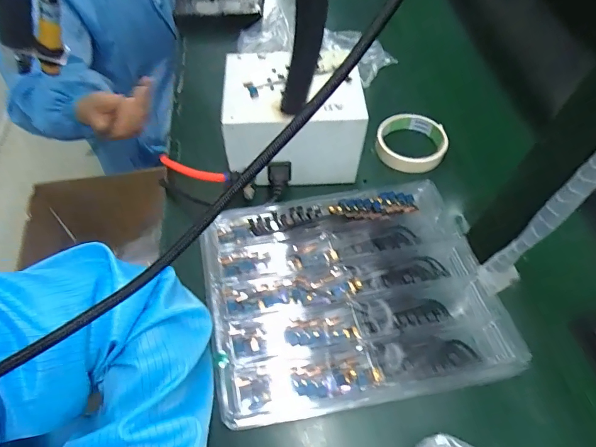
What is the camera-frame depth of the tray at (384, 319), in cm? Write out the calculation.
Edges: (217, 400), (526, 345)
Physical size across the line of sight ≈ 32.5 cm
Apparent size = √((526 − 217)² + (400 − 345)²) = 314 px
Focal length ≈ 390 px
Distance = focal length × physical size / apparent size = 390 × 32.5 / 314 = 40.4 cm
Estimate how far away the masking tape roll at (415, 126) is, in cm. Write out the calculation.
Edges: (375, 143), (449, 143)
Physical size across the line of sight ≈ 9.8 cm
Apparent size = 449 − 375 = 74 px
Distance = focal length × physical size / apparent size = 390 × 9.8 / 74 = 51.6 cm
